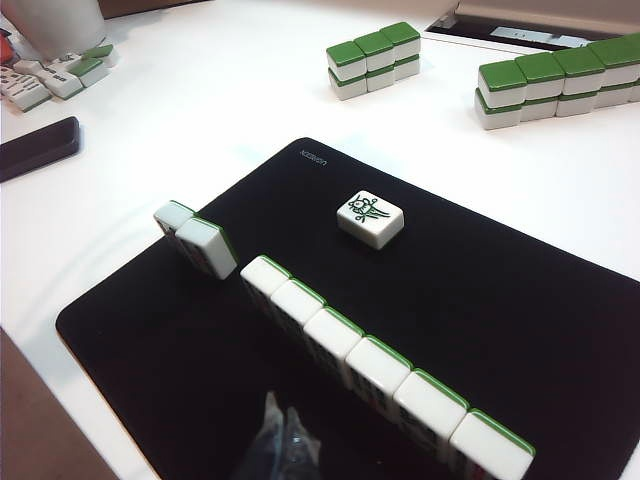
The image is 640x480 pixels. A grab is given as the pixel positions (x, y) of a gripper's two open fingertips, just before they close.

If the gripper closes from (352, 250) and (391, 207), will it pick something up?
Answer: Yes

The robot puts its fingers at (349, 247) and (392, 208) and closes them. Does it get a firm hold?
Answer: Yes

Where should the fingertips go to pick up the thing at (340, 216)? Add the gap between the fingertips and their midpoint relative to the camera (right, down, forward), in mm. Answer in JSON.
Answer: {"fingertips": [[341, 253], [400, 202]], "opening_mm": 71, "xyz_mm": [37, -9, 366]}

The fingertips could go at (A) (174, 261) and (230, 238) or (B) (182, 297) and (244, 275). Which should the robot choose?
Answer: A

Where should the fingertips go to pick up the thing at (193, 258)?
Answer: [[175, 275], [223, 222]]

